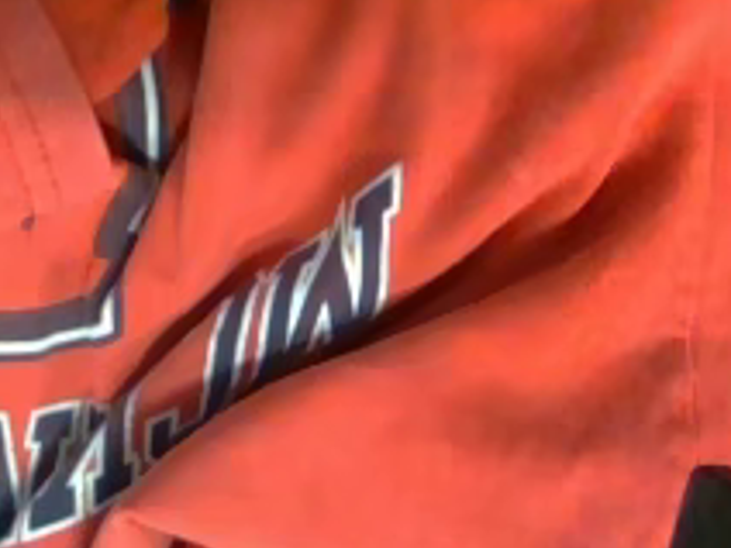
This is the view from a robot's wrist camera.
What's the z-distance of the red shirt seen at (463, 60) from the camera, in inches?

9.0 in

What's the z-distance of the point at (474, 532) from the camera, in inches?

8.7 in

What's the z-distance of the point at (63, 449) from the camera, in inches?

9.1 in

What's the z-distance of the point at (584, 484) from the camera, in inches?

8.9 in

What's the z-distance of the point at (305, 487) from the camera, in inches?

8.4 in

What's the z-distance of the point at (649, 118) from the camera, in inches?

9.6 in

